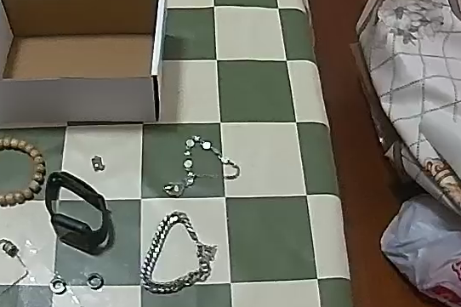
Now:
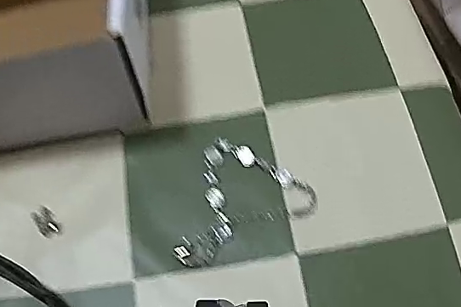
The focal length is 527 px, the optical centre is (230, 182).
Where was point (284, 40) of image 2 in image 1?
[238, 85]
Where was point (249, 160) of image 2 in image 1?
[208, 147]
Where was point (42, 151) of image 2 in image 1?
[96, 126]
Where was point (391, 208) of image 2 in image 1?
[279, 183]
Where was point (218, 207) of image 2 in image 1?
[188, 168]
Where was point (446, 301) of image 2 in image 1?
[299, 232]
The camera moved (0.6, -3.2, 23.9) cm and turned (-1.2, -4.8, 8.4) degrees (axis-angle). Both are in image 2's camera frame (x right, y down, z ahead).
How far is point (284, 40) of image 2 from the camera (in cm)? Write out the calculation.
Match in image 1: (238, 85)
Lens distortion: too large to triangulate
Estimated depth: about 29.5 cm
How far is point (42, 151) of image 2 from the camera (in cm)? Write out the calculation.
Match in image 1: (96, 126)
Lens distortion: too large to triangulate
Estimated depth: about 27.3 cm
